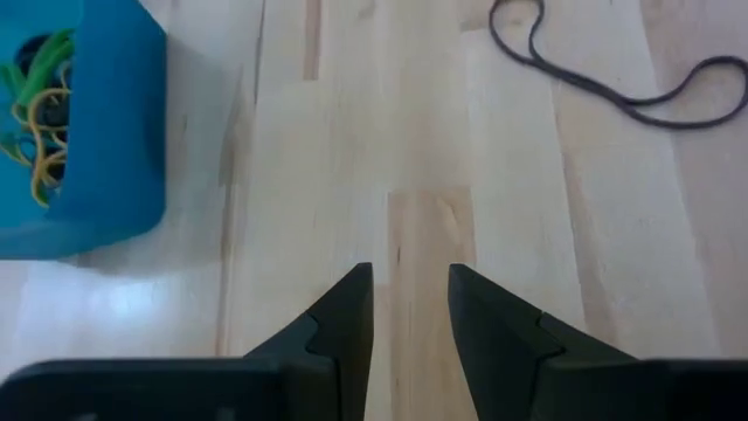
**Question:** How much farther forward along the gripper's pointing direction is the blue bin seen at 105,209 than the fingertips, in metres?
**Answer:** 0.095 metres

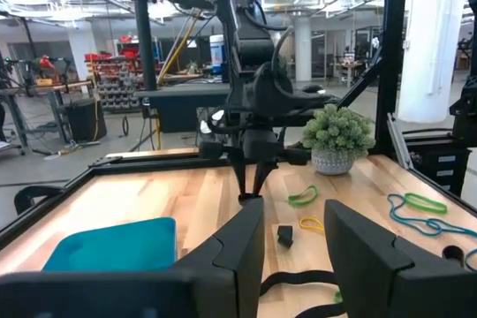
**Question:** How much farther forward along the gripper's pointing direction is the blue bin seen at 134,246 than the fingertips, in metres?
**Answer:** 0.200 metres

